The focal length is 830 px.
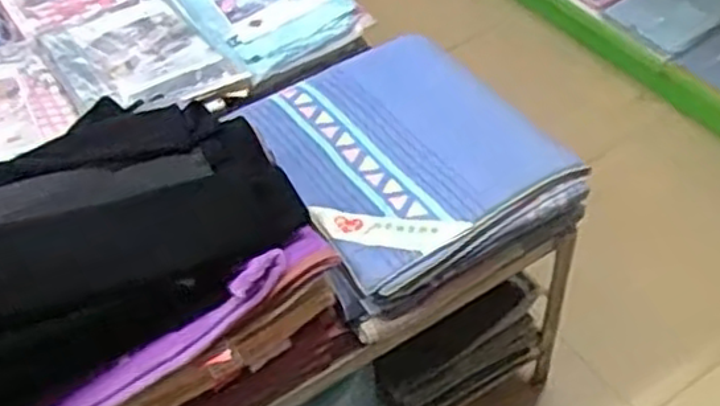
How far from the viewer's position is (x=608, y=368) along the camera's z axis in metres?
2.12

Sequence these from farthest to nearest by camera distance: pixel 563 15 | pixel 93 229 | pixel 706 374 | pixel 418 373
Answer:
pixel 563 15 > pixel 706 374 > pixel 418 373 > pixel 93 229

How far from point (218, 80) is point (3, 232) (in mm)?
676

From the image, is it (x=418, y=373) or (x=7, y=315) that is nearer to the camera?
(x=7, y=315)

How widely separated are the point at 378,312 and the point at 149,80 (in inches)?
29.20

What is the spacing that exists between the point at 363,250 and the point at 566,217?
0.37 m

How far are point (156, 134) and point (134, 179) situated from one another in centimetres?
9.3

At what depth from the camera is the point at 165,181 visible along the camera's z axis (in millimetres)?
1236

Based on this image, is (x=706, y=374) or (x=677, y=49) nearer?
(x=706, y=374)

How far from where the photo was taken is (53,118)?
1.65 metres

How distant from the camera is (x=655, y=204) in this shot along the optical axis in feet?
7.93

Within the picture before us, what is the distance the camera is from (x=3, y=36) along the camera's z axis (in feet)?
6.87

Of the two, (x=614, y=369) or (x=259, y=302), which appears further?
(x=614, y=369)

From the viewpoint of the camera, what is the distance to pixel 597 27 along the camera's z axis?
2672mm

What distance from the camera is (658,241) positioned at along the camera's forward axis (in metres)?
2.34

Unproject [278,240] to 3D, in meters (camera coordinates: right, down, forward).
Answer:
(-0.124, 0.056, 1.253)

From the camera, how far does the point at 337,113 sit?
1.62 meters

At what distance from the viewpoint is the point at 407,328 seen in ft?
4.52

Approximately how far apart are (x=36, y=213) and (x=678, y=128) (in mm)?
1911

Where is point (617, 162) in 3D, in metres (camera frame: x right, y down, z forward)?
(0.762, -0.121, 2.516)

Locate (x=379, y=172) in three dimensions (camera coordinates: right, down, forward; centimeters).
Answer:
(3.5, -5.4, 148.1)

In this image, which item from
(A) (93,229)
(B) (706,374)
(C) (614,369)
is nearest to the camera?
(A) (93,229)

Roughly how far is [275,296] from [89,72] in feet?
2.45
